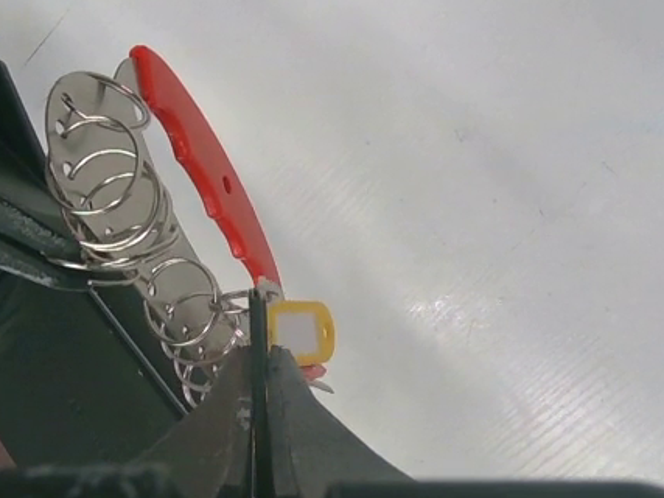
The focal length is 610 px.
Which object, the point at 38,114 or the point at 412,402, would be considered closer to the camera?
the point at 412,402

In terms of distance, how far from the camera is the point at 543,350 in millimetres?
361

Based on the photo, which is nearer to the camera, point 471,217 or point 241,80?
point 471,217

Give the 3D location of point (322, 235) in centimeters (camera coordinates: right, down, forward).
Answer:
(-0.7, -0.8, 40.3)

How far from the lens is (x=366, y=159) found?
0.405m

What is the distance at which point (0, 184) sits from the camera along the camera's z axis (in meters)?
0.134

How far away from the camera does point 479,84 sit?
39.6 cm

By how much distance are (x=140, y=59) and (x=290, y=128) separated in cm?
26.4

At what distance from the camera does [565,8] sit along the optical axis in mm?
391

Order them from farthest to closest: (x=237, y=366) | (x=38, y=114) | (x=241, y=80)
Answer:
1. (x=38, y=114)
2. (x=241, y=80)
3. (x=237, y=366)

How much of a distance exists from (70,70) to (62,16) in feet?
0.165

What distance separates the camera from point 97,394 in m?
0.419

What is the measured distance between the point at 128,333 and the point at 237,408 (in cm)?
35.4

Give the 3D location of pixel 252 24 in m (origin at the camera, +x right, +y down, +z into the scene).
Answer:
(-0.058, -0.161, 0.442)

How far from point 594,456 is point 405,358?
4.59 inches

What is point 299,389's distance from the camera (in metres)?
0.111

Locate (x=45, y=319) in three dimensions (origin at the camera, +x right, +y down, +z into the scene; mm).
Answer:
(-218, 54, 439)

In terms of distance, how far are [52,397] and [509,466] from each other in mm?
319

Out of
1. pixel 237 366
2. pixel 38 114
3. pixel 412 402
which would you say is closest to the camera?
pixel 237 366

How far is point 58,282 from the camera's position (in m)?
0.138

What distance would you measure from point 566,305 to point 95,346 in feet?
1.039

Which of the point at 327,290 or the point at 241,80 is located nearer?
the point at 327,290

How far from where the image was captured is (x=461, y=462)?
1.185ft
